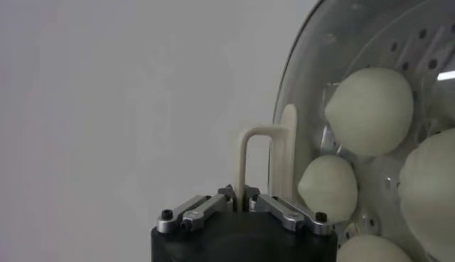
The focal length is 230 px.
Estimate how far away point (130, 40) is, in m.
0.466
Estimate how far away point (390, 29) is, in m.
0.199
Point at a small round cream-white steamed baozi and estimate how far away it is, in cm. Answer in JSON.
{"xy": [370, 105], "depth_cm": 18.7}
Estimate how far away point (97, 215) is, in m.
0.499
